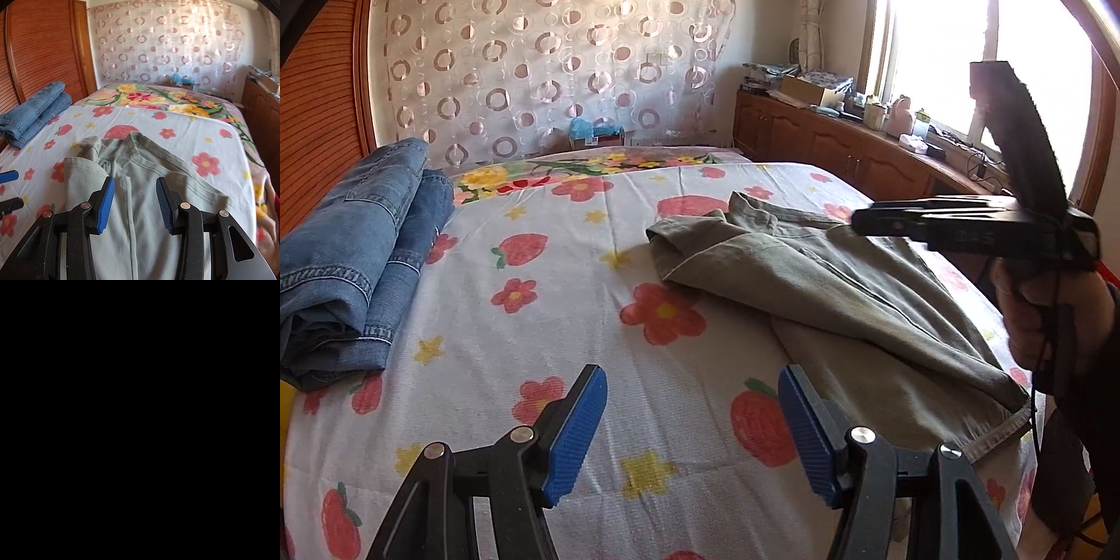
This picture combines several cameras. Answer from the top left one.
Distance of the spot at (134, 72) from the lens? Use a full sentence. Answer: In camera coordinates, the spot at (134, 72) has a depth of 192.1cm.
How far is the spot at (215, 73) beyond the pants at pixel (136, 172) as seen from the camera? Use a full sentence. Answer: Subtracting the depth of the pants at pixel (136, 172) from that of the spot at (215, 73) gives 131.1cm.
Work out whether the spot at (137, 70) or the spot at (139, 258) is the more distant one. Use a full sentence. Answer: Of the spot at (137, 70) and the spot at (139, 258), the one with the larger depth is the spot at (137, 70).
At what distance from the camera does the spot at (163, 48) appear? Use a full sentence. Answer: The camera is separated from the spot at (163, 48) by 157.1cm.
Let me know the depth of the spot at (162, 125). Use a full sentence. Answer: The depth of the spot at (162, 125) is 31.4cm.
